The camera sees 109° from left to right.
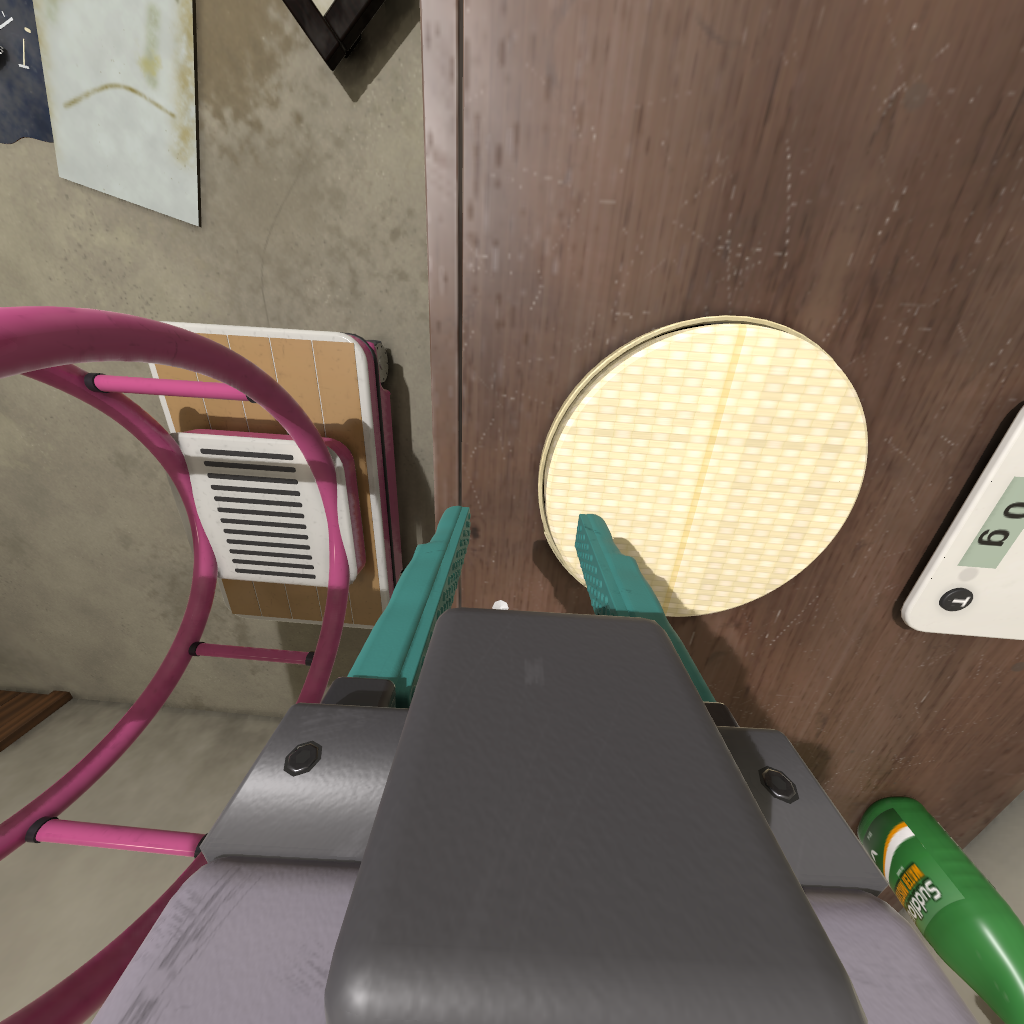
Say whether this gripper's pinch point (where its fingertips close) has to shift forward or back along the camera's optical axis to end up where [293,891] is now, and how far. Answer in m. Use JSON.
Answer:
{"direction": "back", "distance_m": 0.130}

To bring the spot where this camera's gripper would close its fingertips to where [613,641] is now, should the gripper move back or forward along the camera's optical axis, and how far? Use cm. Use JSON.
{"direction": "back", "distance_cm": 12.4}

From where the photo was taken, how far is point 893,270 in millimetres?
188

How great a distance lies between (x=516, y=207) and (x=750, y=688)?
0.386m

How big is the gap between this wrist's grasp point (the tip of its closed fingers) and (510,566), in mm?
110

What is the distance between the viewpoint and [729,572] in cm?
23.5

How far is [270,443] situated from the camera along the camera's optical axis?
78.1 cm

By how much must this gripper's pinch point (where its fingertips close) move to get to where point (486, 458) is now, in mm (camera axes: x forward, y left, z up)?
(72, 22, 42)

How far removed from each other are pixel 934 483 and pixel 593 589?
0.266 meters

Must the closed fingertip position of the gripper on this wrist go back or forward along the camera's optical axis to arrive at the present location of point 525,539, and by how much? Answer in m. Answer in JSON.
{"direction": "forward", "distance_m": 0.094}

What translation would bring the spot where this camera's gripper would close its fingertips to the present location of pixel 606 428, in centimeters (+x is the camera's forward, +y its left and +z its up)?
(3.5, -4.8, 5.4)

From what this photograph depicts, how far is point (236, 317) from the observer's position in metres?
0.933

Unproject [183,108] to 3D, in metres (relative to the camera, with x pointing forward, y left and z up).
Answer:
(0.769, 0.698, 0.857)

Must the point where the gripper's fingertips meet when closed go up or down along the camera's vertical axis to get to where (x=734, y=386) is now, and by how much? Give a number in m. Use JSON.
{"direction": "up", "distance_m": 0.073}

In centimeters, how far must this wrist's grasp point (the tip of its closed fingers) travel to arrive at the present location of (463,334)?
12.3

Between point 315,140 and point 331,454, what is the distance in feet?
2.235

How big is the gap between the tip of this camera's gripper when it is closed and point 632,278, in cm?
14.9

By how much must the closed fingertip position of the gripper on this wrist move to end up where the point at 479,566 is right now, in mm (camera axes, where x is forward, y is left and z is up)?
(106, 30, -35)

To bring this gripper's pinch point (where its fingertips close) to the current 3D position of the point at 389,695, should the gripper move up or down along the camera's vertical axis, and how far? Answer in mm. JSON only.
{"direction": "down", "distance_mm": 29}

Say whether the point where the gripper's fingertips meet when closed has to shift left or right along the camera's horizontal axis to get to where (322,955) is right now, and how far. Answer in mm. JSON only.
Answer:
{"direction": "left", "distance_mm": 23}
